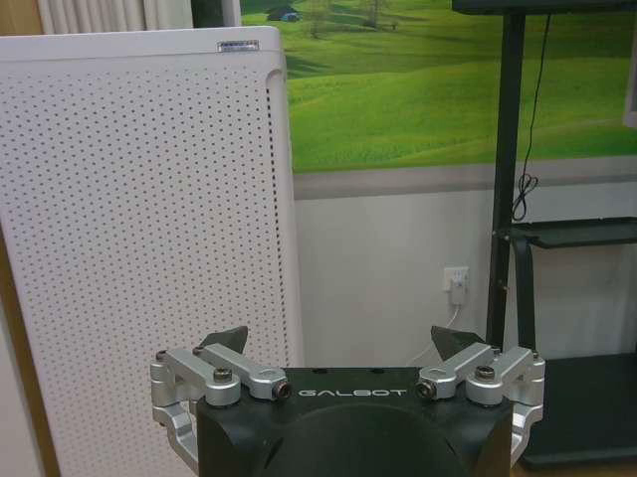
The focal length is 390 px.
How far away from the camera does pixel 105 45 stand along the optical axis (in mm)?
656

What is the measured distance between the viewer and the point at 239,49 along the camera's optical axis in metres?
0.67

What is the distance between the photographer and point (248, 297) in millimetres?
771

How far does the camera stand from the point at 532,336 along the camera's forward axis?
1.05 m

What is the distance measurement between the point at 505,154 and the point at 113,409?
1164 mm

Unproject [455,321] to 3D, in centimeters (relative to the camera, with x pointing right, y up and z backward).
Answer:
(47.2, -26.2, -137.0)

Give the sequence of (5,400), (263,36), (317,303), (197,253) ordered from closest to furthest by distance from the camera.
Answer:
(263,36) → (197,253) → (5,400) → (317,303)

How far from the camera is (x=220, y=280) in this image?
0.76 m

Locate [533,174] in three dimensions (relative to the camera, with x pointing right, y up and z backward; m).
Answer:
(0.685, 0.233, -1.248)

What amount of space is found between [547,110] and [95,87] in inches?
47.97

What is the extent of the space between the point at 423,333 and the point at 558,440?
0.49 m

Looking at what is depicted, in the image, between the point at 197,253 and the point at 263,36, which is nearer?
the point at 263,36

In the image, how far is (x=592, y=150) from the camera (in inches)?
48.33

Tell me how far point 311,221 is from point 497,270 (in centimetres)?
59.0

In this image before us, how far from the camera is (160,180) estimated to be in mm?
709

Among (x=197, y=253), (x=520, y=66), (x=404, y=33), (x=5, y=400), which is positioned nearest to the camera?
(x=197, y=253)

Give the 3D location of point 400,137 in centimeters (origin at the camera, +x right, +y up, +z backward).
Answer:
(24.7, 33.8, -120.7)

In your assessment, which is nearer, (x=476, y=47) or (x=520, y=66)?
(x=520, y=66)

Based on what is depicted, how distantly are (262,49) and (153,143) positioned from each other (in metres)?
0.25

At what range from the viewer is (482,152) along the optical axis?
1.23 metres

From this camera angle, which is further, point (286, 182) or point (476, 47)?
point (476, 47)

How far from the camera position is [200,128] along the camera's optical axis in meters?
0.69

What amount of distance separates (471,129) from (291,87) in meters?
0.56
